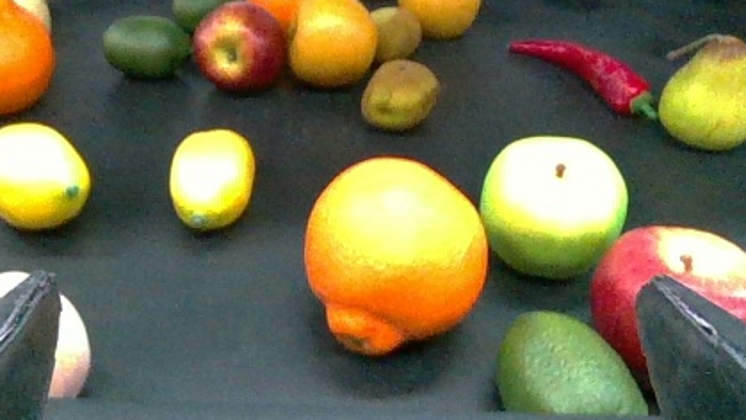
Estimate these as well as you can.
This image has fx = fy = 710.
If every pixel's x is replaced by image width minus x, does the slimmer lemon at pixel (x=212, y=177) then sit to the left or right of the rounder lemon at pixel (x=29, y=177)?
left
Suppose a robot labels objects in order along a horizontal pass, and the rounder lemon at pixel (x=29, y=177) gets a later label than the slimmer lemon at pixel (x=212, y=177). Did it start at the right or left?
right
